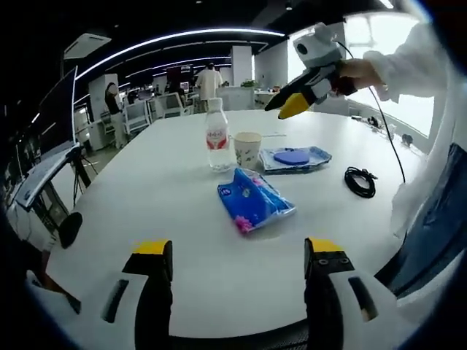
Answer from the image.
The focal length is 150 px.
Roughly how far is the cup @ (246,142) from the bottle @ (217,144) in the actual scene, in inches? Tell me briefly.
=> approx 2.6 in
Which is nearest the camera out of the blue flowered packet @ (253,204) and the bottle @ (217,144)? Answer in a sentence.
=> The blue flowered packet sits closer.
Would a 4.5 in slot accommodate the bottle @ (217,144) widthwise? True or false?
=> true
